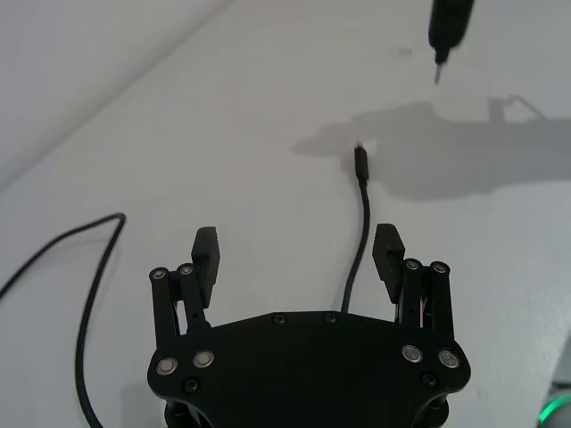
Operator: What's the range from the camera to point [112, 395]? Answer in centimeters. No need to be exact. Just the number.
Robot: 23
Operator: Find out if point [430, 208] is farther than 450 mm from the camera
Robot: no
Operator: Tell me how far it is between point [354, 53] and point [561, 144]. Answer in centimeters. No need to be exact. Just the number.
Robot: 28
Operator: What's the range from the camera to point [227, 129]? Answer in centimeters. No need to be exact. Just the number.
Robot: 41
